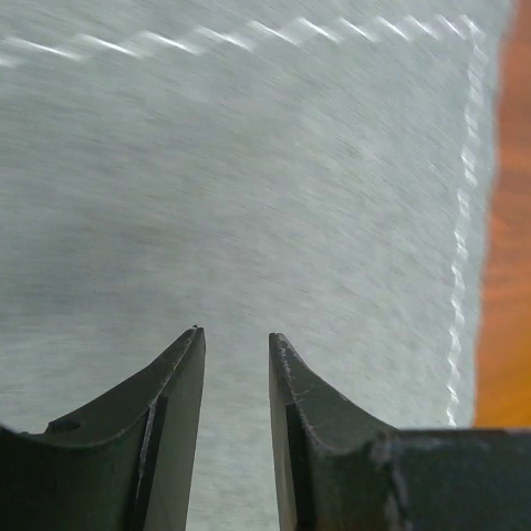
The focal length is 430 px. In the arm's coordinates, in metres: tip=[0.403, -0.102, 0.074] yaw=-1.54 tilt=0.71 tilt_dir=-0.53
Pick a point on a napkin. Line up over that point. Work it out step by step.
Napkin: pixel (175, 166)
Where the gripper would land: (187, 293)
Gap right in the image ≈ -0.004 m
Gap up in the image ≈ 0.057 m
Image right, in the arm's axes = (cos(yaw), sin(yaw)) = (cos(-1.54), sin(-1.54)) = (0.031, -1.000)
Image up, in the arm's axes = (-sin(yaw), cos(yaw)) = (1.000, 0.031)
Move = gap right · image right + gap up · image up = -0.004 · (0.031, -1.000) + 0.057 · (1.000, 0.031) = (0.057, 0.006) m
Target = tip + move = (0.403, -0.102) + (0.057, 0.006) = (0.460, -0.096) m
Distance to move = √(0.057² + 0.006²) = 0.057 m
Lined up before moving (within 0.02 m)? 0.057 ≥ 0.02, so no
